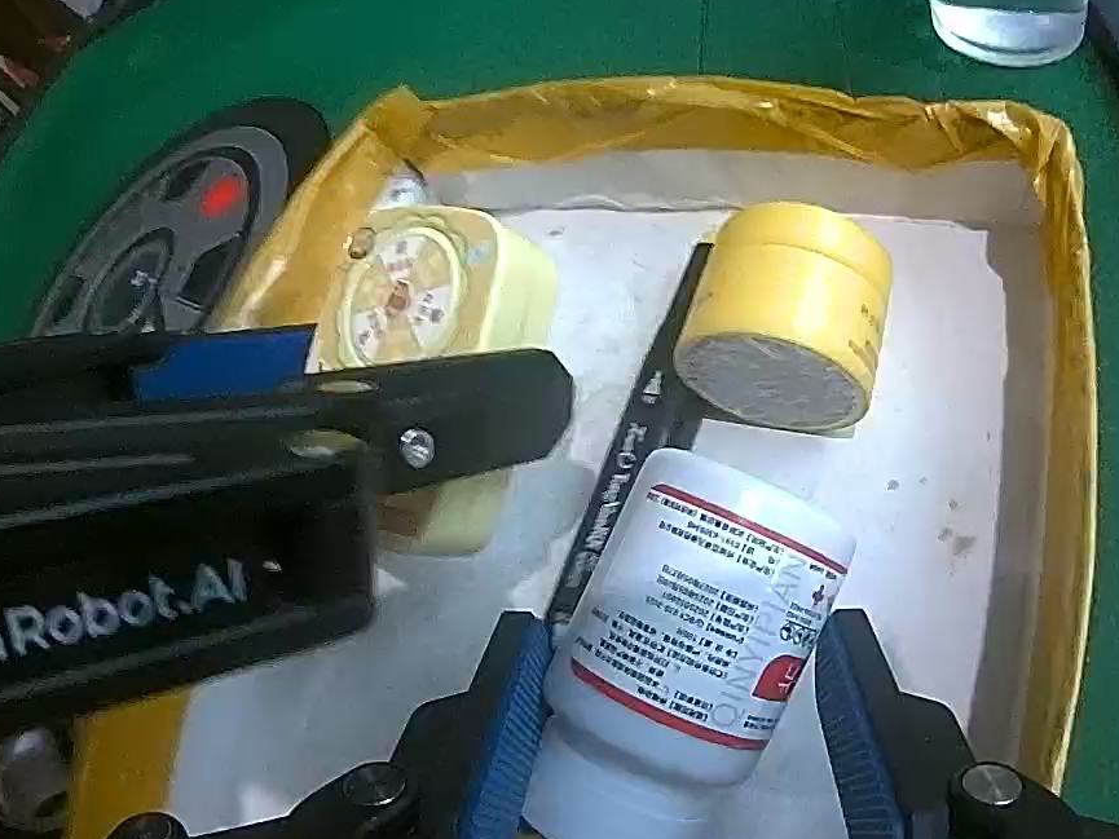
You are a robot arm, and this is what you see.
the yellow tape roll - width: 3.7 centimetres
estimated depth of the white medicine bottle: 10.2 centimetres
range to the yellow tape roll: 13.9 centimetres
